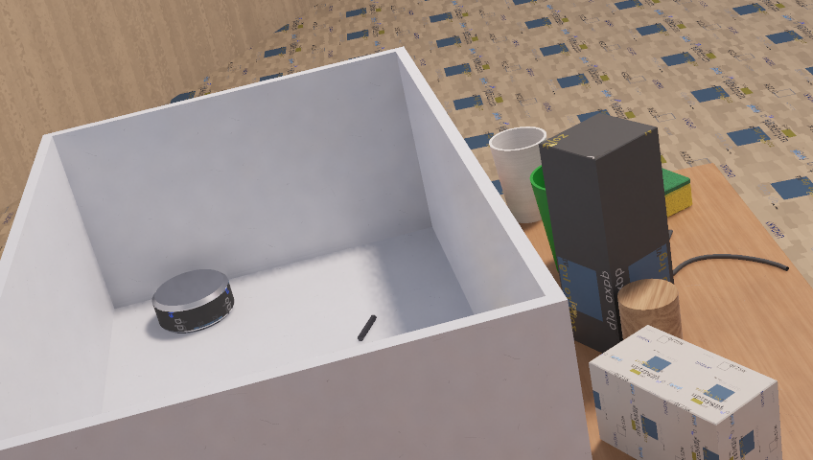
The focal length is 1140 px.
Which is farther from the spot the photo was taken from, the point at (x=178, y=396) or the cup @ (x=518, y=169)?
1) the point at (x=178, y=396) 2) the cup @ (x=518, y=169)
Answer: 2)
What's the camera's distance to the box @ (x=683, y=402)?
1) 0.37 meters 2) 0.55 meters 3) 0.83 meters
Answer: 3)
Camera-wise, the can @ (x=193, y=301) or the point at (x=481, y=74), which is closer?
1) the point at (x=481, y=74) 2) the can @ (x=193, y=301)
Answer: 2)
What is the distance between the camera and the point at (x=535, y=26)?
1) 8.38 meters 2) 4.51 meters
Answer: 2)
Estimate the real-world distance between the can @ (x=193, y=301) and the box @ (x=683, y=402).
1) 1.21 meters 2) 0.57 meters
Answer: 2)
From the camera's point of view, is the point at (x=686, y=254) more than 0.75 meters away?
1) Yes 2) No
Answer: 1)
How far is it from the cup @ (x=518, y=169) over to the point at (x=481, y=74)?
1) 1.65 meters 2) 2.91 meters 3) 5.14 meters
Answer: 2)
